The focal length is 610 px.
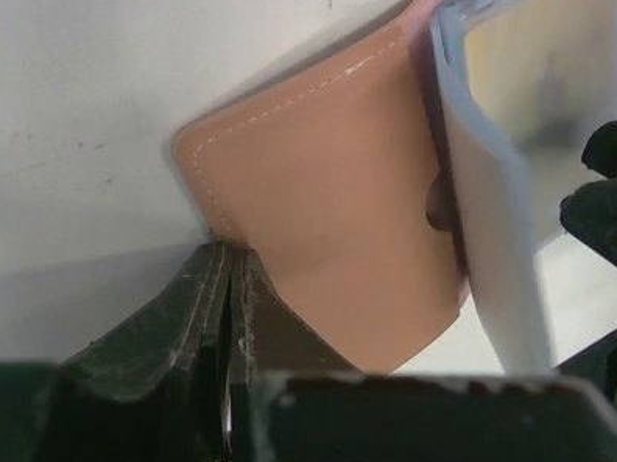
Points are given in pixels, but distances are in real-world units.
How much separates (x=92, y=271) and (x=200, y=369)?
0.061 meters

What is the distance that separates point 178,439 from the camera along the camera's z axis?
0.065 meters

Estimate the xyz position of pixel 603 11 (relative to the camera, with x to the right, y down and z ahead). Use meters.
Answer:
(0.087, -0.065, 0.185)

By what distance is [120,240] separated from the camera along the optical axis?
0.446 feet

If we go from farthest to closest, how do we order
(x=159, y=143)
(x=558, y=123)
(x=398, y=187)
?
(x=558, y=123), (x=398, y=187), (x=159, y=143)

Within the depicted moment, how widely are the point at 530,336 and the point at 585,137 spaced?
7.7 centimetres

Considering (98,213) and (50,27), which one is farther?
(98,213)

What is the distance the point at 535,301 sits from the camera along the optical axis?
0.166m

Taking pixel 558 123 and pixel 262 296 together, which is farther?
pixel 558 123

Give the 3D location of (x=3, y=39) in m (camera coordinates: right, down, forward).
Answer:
(-0.055, -0.035, 0.103)

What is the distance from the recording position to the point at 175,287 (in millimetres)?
110

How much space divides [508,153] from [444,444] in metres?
0.115

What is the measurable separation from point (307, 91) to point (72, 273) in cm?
6.7

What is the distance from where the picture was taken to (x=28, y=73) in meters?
0.108

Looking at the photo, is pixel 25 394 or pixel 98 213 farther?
pixel 98 213

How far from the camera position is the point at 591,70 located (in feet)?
0.638

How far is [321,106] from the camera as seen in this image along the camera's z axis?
140 mm

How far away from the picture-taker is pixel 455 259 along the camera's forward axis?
0.193m

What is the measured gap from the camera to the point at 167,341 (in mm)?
86

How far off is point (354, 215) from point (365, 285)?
2.5cm

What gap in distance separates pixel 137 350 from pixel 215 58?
2.77 inches

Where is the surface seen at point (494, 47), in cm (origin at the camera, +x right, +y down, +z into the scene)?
(4.9, -4.9, 16.3)

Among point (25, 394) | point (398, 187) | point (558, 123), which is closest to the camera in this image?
point (25, 394)
